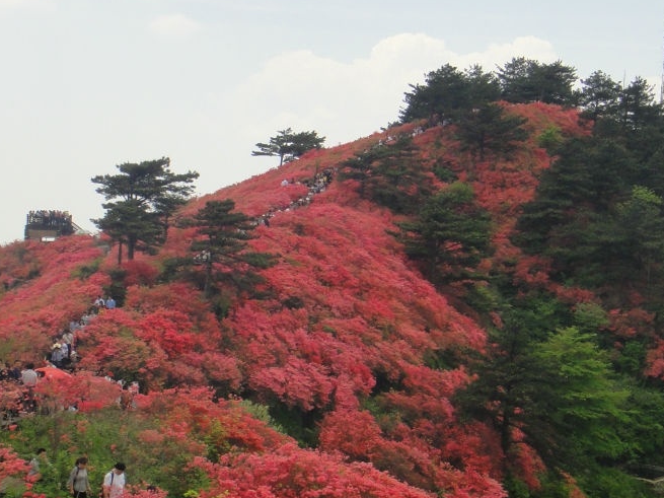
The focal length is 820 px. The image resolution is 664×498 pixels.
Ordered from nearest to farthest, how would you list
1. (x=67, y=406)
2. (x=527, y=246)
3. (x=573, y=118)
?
(x=67, y=406), (x=527, y=246), (x=573, y=118)

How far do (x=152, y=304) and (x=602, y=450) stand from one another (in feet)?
53.4

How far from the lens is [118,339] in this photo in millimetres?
22582

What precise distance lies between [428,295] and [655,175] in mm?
17517

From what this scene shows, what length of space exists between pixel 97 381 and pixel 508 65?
48458mm

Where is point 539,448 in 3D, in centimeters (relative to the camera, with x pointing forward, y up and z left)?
(2520, -602, -622)

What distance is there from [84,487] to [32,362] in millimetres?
8844

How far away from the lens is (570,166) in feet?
138

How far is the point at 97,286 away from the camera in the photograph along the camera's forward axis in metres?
27.9

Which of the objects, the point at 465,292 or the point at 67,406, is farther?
the point at 465,292

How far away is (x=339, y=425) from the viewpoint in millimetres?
22432

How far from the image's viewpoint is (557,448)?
2487cm

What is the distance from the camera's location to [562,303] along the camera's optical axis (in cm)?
3771

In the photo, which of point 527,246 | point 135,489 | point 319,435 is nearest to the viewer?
point 135,489

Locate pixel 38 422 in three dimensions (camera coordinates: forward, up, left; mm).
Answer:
(17782, -3851, 6526)

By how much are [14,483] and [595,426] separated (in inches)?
790

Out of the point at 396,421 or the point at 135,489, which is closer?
the point at 135,489

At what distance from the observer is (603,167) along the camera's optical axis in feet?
138

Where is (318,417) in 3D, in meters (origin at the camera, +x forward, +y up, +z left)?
(24.49, -5.02, 0.41)

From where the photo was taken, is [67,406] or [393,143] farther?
[393,143]

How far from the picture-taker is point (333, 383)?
2488 centimetres

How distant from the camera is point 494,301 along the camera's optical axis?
3733 centimetres

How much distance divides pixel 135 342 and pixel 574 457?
1398cm
